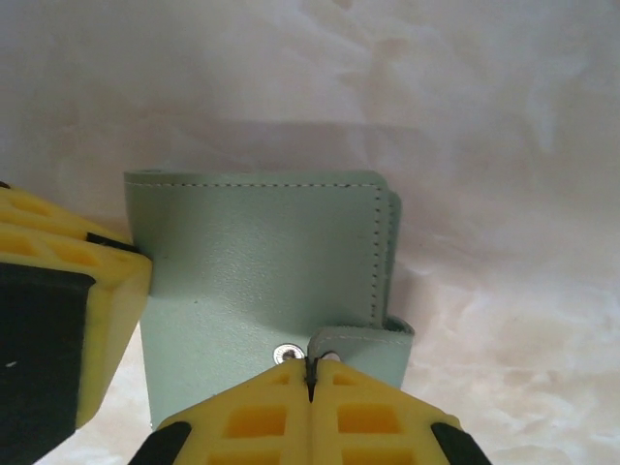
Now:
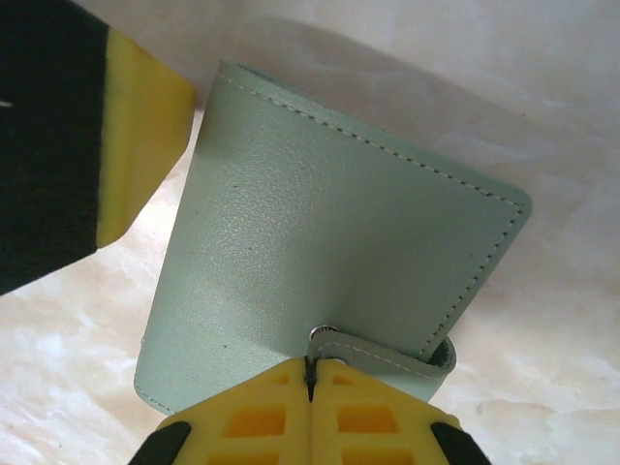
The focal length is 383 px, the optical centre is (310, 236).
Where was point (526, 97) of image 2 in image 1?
[420, 233]
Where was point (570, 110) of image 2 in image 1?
[451, 241]
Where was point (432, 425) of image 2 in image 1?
on the gripper
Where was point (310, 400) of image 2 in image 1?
on the gripper
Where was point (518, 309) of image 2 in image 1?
[437, 380]
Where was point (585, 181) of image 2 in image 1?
[469, 286]
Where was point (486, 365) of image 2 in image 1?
hidden
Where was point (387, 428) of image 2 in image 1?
on the gripper
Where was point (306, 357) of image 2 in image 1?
on the gripper
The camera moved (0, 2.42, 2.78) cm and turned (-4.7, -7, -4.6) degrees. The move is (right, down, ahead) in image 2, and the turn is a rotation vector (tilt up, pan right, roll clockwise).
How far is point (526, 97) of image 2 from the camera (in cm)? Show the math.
Same point in image 1: (420, 233)
Lens distortion: small
With the camera's turn undone = (420, 233) rotated by (4.7, 7, 4.6) degrees = (474, 212)
Parallax in y = 212 − 97 = 115 px
Pixels from centre = 212 − 236 = -24 px
Depth = (focal length × move down − pixels from centre × move ahead) / parallax = (383 × 2.42 − (-24) × 2.78) / 115 = (926.86 − (-66.72)) / 115 = 993.58 / 115 = 8.6 cm
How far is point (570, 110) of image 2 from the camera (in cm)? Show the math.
Same point in image 1: (451, 241)
Lens distortion: small
With the camera's turn undone = (451, 241) rotated by (4.7, 7, 4.6) degrees = (507, 223)
Parallax in y = 223 − 110 = 113 px
Pixels from centre = 223 − 236 = -13 px
Depth = (focal length × move down − pixels from centre × move ahead) / parallax = (383 × 2.42 − (-13) × 2.78) / 113 = (926.86 − (-36.14)) / 113 = 963 / 113 = 8.5 cm
